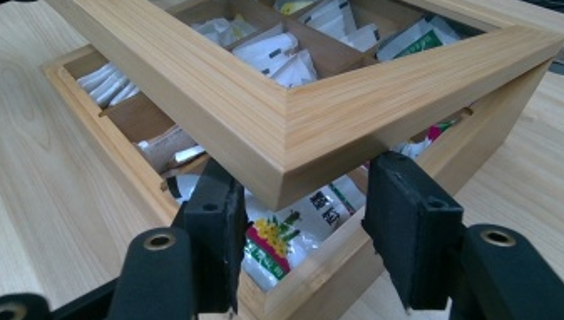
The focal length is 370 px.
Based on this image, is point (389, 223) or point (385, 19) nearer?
point (389, 223)

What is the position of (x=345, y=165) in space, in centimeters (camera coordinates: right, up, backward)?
(1.5, -0.1, -8.7)

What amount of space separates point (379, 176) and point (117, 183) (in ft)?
0.738

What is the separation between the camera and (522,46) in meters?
0.192

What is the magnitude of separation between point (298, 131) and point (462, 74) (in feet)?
0.312

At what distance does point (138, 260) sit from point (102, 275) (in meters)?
0.185

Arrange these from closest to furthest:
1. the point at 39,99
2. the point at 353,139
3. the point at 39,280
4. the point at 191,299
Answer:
the point at 191,299
the point at 353,139
the point at 39,280
the point at 39,99

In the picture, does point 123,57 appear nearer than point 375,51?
Yes

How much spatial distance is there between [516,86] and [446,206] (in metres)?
0.170

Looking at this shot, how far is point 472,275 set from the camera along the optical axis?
0.064m

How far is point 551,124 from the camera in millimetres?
280

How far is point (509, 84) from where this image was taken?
0.662 ft

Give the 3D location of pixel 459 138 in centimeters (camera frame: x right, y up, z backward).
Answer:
(8.5, 1.1, -17.6)

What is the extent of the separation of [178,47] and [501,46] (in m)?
0.167

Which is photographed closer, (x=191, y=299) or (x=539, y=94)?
(x=191, y=299)

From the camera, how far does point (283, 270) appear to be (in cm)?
15.5

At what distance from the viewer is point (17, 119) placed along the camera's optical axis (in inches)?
12.36

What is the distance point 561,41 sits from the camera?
0.690 ft

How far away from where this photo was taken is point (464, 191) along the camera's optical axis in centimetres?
24.4

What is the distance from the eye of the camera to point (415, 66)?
0.137 metres

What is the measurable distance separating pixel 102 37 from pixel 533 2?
201.2cm

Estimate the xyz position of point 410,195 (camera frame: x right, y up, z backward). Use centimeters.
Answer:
(2.7, -0.7, -7.6)

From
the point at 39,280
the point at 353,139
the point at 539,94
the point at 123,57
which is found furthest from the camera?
the point at 539,94
